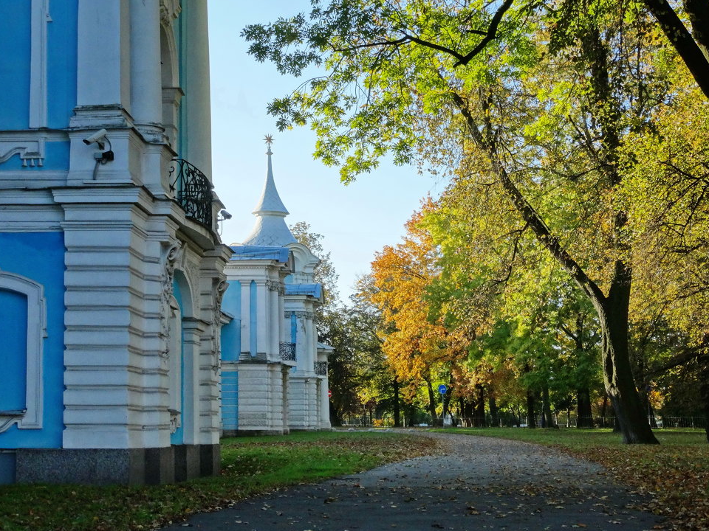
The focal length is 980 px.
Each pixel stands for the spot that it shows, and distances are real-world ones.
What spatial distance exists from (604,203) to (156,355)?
1249 centimetres

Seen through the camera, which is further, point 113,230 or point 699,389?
point 699,389

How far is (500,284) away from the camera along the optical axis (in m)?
26.9

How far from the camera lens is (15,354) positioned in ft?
46.9

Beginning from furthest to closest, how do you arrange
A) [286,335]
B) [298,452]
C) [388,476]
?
1. [286,335]
2. [298,452]
3. [388,476]

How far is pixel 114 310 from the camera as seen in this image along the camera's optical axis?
553 inches

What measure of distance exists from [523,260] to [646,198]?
25.3 ft

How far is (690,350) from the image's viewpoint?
102 ft

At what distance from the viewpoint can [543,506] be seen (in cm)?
1196

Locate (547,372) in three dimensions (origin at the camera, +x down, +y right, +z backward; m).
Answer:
(5.15, 9.26, -46.97)

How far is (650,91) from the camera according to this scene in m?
21.3

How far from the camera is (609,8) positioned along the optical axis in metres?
13.2

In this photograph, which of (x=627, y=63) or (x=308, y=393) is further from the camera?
(x=308, y=393)

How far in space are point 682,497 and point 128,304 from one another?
7.88 m

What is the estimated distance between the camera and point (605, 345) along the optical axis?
26807 mm

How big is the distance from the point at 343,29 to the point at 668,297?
50.9 ft

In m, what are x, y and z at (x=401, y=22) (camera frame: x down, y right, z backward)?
(-4.04, 0.78, -16.26)

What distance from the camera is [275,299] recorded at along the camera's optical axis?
47.4 meters

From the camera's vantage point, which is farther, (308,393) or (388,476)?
(308,393)

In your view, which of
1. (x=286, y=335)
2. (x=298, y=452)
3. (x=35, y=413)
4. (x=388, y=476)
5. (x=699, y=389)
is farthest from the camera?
(x=286, y=335)

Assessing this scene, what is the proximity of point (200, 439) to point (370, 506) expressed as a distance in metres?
6.56

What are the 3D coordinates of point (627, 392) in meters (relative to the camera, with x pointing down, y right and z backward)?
(3.50, 7.50, -26.90)

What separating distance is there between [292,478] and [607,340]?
13.2 m
